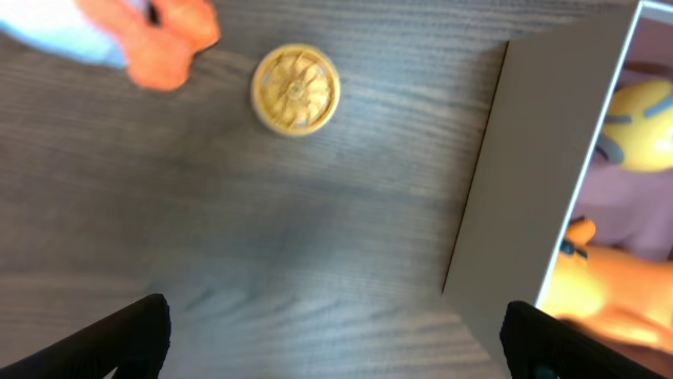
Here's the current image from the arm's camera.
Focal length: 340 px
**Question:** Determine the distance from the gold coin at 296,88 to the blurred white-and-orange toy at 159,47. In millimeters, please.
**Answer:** 71 mm

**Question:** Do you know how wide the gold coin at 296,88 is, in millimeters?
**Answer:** 51 mm

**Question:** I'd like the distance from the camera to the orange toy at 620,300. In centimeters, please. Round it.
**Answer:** 21 cm

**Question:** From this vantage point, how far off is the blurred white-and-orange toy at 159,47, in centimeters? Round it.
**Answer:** 16 cm

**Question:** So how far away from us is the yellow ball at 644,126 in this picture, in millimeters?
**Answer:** 199 mm

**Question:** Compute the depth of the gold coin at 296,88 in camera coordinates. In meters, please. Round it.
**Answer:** 0.20 m

